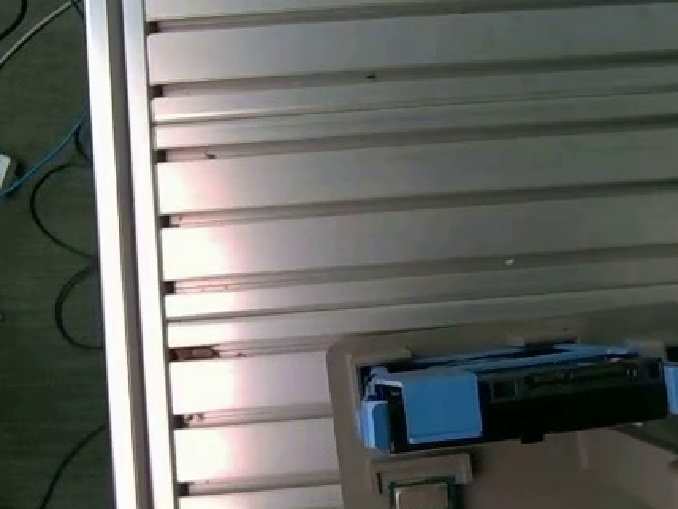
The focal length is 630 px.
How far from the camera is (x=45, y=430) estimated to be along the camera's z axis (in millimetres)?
1210

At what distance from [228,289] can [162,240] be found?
5.0 centimetres

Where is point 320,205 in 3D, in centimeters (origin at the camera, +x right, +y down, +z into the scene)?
(-1.1, -2.9, 38.8)

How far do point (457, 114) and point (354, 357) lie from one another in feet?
0.538

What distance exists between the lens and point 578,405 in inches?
8.43

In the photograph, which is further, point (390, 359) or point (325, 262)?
point (325, 262)

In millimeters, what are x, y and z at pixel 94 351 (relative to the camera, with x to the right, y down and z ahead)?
(-468, 187, 1224)

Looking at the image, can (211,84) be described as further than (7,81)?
No

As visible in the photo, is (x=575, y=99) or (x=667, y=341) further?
(x=575, y=99)

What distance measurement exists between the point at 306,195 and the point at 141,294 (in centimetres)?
11.5

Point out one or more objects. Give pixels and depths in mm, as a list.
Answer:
- bench [433, 102]: 392 mm
- disk [528, 395]: 215 mm
- grey holder [623, 466]: 292 mm

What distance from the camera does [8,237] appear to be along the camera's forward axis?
1257 mm

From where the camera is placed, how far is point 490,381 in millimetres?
217

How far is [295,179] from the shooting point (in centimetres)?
38.9

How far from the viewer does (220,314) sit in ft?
1.261

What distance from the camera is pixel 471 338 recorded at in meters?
0.367

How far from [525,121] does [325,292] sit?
16.1cm

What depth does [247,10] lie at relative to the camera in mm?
402
